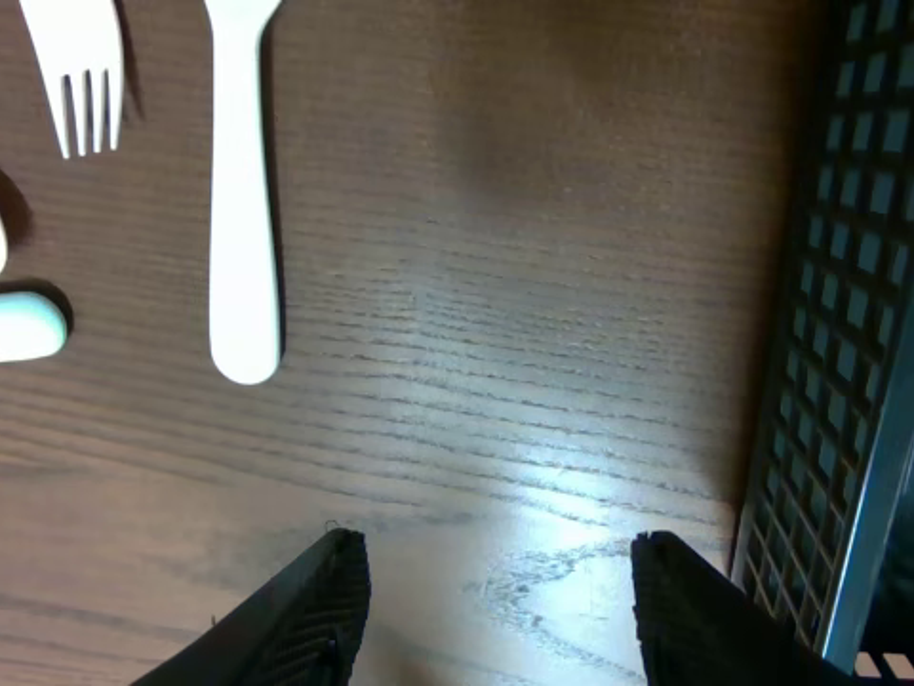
**I need the distance between the fingertips and the fork at (79, 29).
a. 2.4 inches
b. 7.2 inches
c. 4.2 inches
d. 1.4 inches**
b

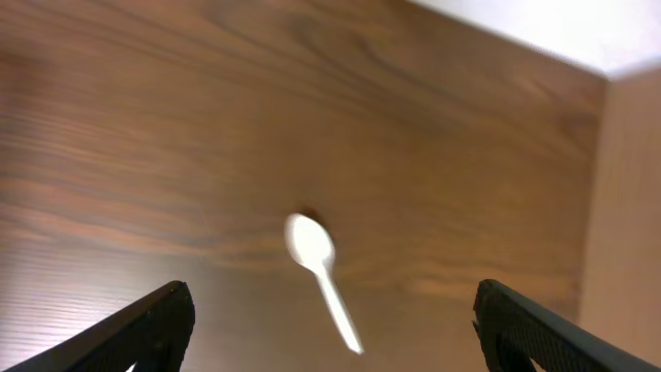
**I need the distance between the fingertips and the white handle.
a. 11.4 inches
b. 8.1 inches
c. 5.7 inches**
a

